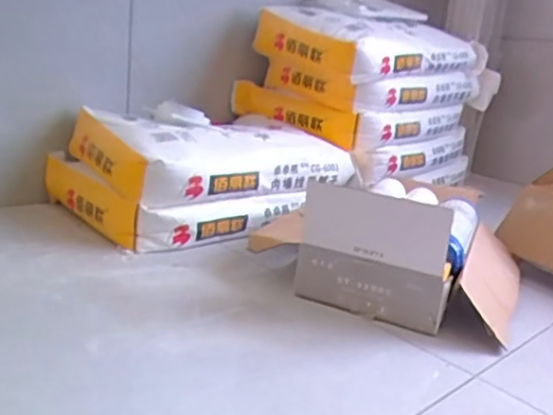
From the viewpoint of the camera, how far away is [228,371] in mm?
602

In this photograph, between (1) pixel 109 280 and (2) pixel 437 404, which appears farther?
(1) pixel 109 280

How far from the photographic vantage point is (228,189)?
0.94 meters

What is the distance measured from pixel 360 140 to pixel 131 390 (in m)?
0.74

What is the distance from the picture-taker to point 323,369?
618 mm

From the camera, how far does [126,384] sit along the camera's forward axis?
569mm

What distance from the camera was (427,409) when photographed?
0.58 meters

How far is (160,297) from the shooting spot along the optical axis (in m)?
0.77

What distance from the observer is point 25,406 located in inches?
20.39

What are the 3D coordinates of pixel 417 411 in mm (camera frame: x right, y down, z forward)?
(140, 203, 571)

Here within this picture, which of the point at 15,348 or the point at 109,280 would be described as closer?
the point at 15,348

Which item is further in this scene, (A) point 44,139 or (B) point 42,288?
(A) point 44,139

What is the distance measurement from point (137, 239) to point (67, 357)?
0.30 meters

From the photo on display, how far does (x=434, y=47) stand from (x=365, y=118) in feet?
0.81

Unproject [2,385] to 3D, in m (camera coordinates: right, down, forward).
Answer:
(-0.257, 0.166, 0.539)

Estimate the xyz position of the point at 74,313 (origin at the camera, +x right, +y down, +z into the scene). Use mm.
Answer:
(-244, 127, 693)

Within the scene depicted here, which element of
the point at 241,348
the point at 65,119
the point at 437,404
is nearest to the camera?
the point at 437,404

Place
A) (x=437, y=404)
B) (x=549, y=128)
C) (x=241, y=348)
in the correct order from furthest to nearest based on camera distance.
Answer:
(x=549, y=128) → (x=241, y=348) → (x=437, y=404)

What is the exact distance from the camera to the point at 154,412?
0.53 m

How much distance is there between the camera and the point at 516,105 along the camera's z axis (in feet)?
5.50

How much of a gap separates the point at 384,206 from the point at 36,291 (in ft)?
1.48

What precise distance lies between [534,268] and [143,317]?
627 mm

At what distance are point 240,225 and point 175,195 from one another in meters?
0.14
